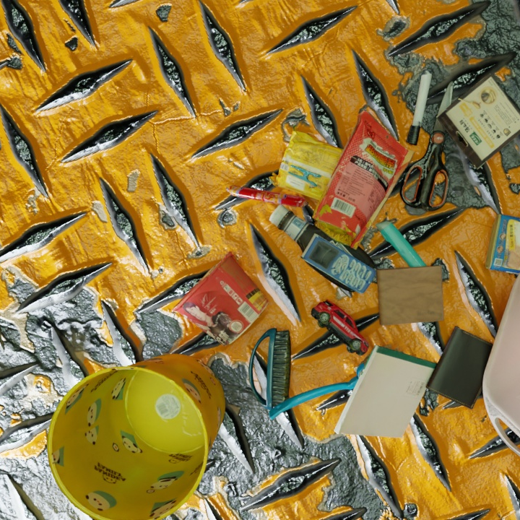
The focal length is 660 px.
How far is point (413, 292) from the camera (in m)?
1.148
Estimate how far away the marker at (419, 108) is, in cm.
115.3
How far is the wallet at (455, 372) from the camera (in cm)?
116.3
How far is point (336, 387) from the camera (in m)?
1.102
